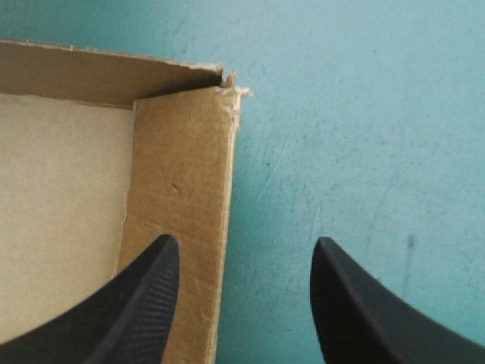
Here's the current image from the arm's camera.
Forward gap along the approach axis between gripper tips and the box at (183, 228)? Answer: 2.6 inches
I need to center on the box at (183, 228). Shift left or right? Answer: Left
